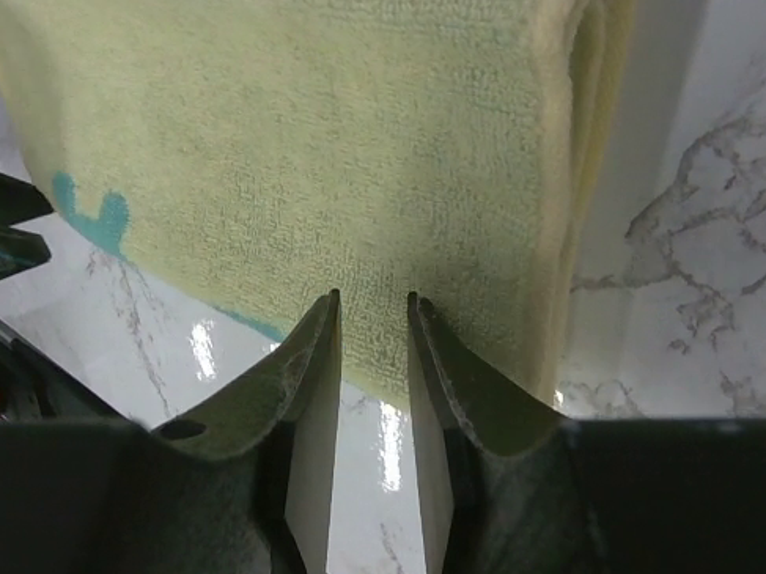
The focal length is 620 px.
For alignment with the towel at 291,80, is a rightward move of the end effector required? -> No
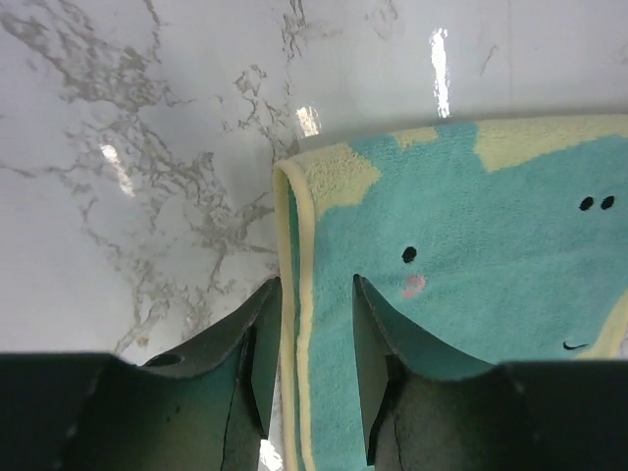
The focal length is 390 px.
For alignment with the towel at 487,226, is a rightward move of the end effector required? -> Yes
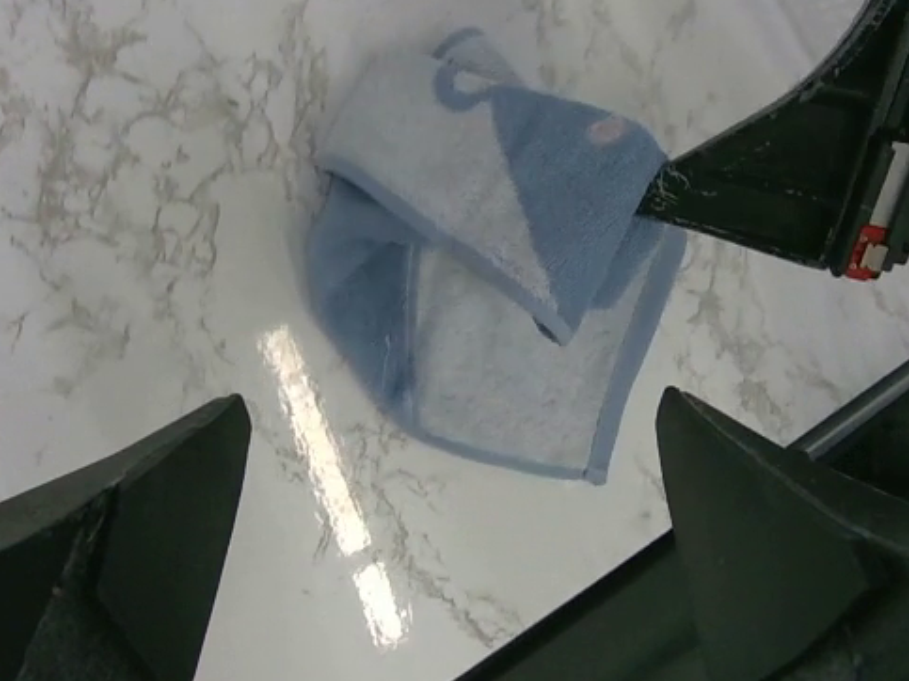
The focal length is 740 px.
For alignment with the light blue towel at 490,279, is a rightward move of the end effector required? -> Yes
